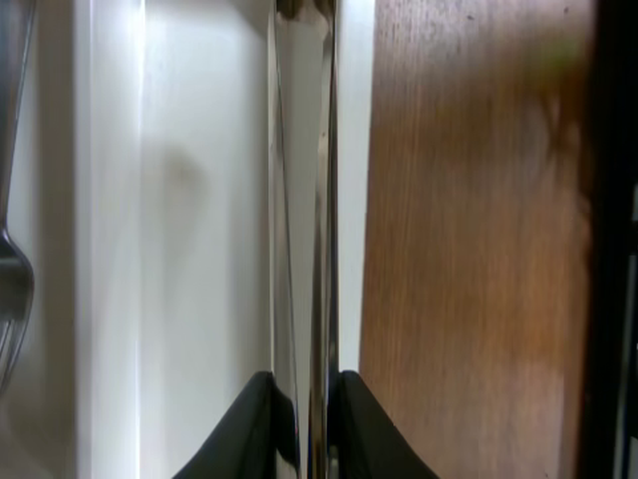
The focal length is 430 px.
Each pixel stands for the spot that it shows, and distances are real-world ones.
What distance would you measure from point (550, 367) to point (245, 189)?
0.759 ft

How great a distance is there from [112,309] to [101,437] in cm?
6.0

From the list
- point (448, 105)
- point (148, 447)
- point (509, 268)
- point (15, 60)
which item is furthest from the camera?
point (509, 268)

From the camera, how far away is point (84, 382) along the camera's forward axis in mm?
201

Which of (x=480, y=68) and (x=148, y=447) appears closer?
(x=148, y=447)

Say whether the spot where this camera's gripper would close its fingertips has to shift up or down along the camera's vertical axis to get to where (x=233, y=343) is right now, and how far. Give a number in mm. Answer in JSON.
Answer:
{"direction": "down", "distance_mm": 20}

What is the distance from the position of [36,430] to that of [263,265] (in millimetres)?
132

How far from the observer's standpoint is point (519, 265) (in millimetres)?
274

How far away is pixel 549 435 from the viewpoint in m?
0.292

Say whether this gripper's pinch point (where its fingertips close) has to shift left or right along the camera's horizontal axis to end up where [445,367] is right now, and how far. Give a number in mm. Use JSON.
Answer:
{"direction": "right", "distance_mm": 81}

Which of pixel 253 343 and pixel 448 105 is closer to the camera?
pixel 253 343

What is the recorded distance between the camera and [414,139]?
0.247 meters

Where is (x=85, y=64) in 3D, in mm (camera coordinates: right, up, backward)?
(-107, 80, -194)

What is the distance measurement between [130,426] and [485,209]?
23.0 centimetres

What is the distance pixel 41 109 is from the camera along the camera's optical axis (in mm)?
190

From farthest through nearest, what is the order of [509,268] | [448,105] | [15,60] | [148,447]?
1. [509,268]
2. [448,105]
3. [148,447]
4. [15,60]

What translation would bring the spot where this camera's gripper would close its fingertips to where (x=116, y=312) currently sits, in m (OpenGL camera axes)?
(-0.095, -0.001, -0.110)

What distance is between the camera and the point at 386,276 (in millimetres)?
249

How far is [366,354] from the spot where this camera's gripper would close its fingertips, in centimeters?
16.0

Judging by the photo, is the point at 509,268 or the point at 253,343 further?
the point at 509,268

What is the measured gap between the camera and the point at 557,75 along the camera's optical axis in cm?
27.1

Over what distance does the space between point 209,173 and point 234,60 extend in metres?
0.057

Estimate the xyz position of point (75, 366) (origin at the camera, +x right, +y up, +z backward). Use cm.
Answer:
(-11.6, -6.0, -20.1)

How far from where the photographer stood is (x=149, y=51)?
202mm

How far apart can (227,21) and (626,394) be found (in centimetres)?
33.2

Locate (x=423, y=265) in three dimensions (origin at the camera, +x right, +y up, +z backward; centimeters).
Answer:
(6.1, -1.5, -25.5)

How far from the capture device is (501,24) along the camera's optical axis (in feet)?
0.844
